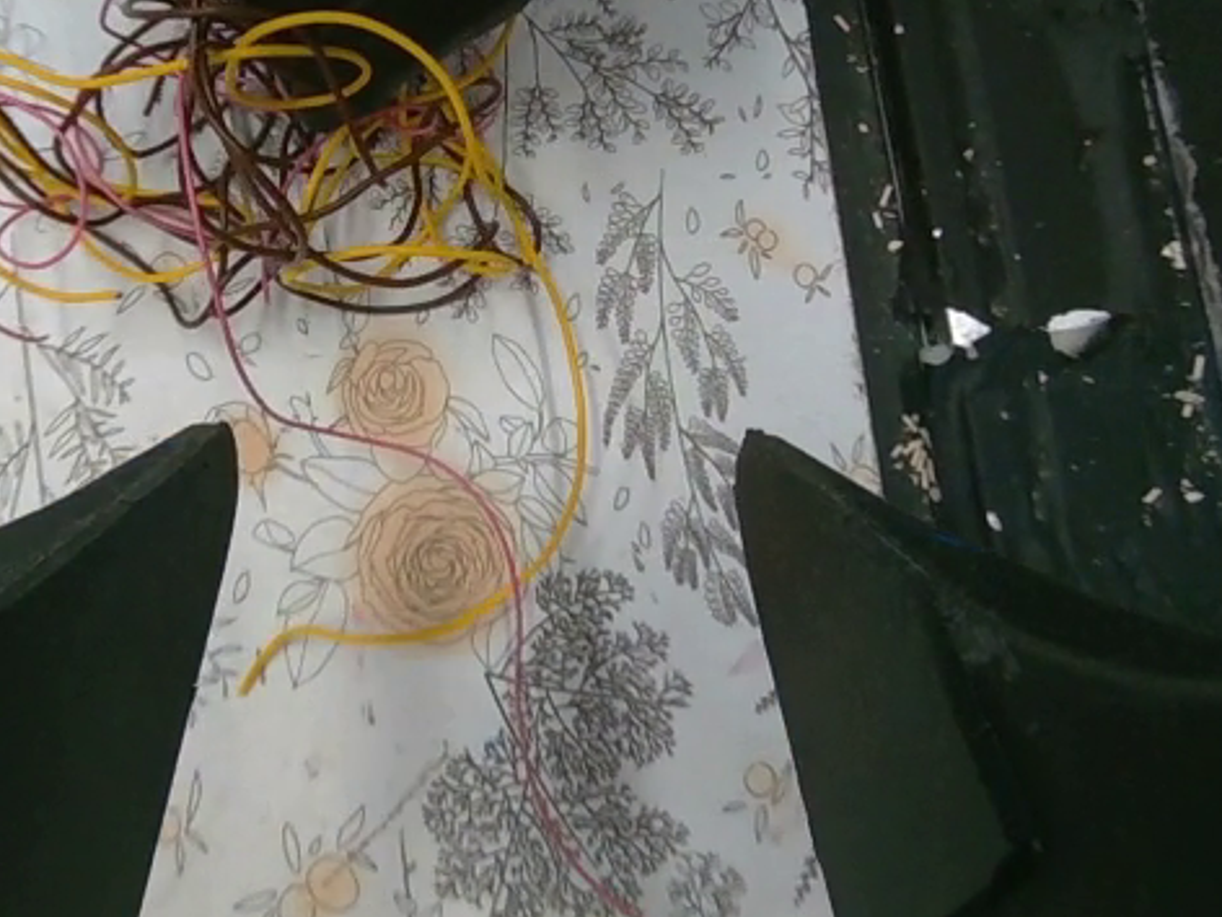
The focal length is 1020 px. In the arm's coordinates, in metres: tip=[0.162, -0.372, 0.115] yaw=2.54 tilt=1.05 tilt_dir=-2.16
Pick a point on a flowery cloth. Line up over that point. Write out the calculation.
Flowery cloth: pixel (345, 801)
Going straight down, the gripper lands at: (498, 476)
Gap right in the picture ≈ -0.036 m
Gap up in the picture ≈ -0.075 m
Picture right, in the arm's axes = (cos(yaw), sin(yaw)) = (cos(2.54), sin(2.54)) = (-0.824, 0.566)
Picture up, in the arm's axes = (-sin(yaw), cos(yaw)) = (-0.566, -0.824)
Move = gap right × picture right + gap up × picture up = -0.036 × (-0.824, 0.566) + (-0.075) × (-0.566, -0.824) = (0.072, 0.041) m
Target = tip + move = (0.162, -0.372) + (0.072, 0.041) = (0.234, -0.331) m
Length of the move = √(0.072² + 0.041²) = 0.083 m
Already lined up (within 0.02 m)? 0.083 ≥ 0.02, so no
